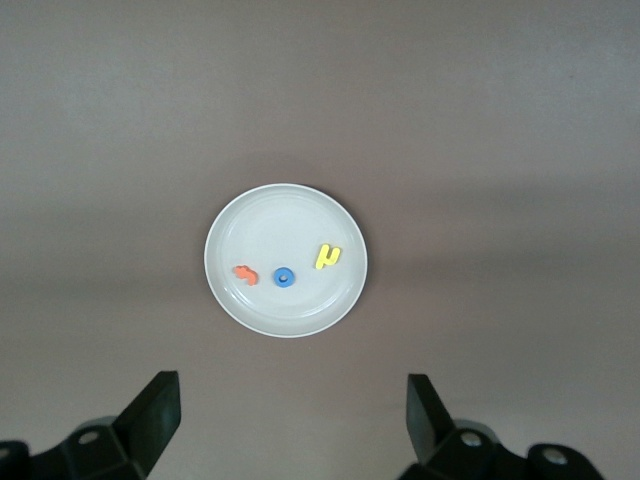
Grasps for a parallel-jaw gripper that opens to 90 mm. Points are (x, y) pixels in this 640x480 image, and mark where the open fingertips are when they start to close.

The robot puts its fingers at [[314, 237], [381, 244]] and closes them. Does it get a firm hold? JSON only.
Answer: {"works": false, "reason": "slips"}

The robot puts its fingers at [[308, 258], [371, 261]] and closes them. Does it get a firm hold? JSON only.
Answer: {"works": true}

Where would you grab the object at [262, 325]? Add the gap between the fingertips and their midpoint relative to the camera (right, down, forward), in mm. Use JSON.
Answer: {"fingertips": [[305, 258], [372, 246]], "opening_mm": 84, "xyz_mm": [20, 14, 486]}

